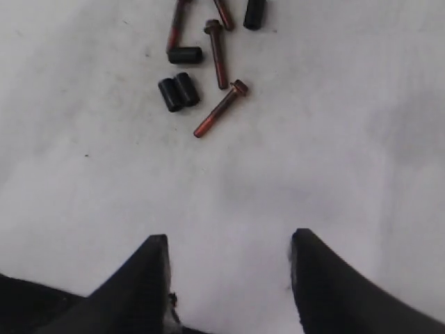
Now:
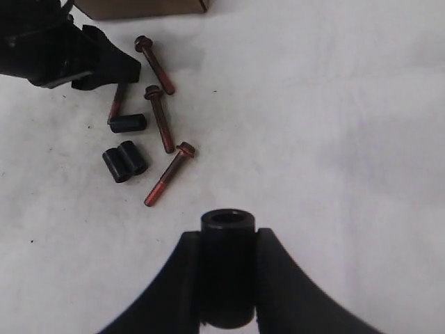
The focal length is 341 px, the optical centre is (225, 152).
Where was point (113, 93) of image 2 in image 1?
[172, 23]
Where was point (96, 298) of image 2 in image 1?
[142, 212]
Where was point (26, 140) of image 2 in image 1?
[85, 60]
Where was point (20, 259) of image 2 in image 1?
[75, 170]
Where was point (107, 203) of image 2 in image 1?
[158, 130]
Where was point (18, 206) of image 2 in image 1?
[75, 121]
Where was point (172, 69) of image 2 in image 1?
[234, 4]
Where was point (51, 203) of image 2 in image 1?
[105, 123]
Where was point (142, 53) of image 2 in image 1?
out of view
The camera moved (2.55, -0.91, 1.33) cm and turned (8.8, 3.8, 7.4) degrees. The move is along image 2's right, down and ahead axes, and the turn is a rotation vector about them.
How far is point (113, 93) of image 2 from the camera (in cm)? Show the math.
Match in image 1: (172, 23)
Lens distortion: small
With the camera's turn undone = (172, 23) rotated by (-8.8, -3.8, -7.4) degrees = (139, 88)
Disparity in x = 139 − 113 = 26 px
Pixels from centre = 139 − 225 = -86 px
Depth = (focal length × move right − pixels from centre × move ahead) / disparity = (341 × 2.55 − (-86) × 1.33) / 26 = (869.55 − (-114.38)) / 26 = 983.93 / 26 = 37.8 cm
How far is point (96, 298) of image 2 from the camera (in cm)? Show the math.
Match in image 1: (142, 212)
Lens distortion: small
With the camera's turn undone = (142, 212) rotated by (-8.8, -3.8, -7.4) degrees = (126, 282)
Disparity in x = 126 − 96 = 30 px
Pixels from centre = 126 − 225 = -99 px
Depth = (focal length × move right − pixels from centre × move ahead) / disparity = (341 × 2.55 − (-99) × 1.33) / 30 = (869.55 − (-131.67)) / 30 = 1001.22 / 30 = 33.4 cm
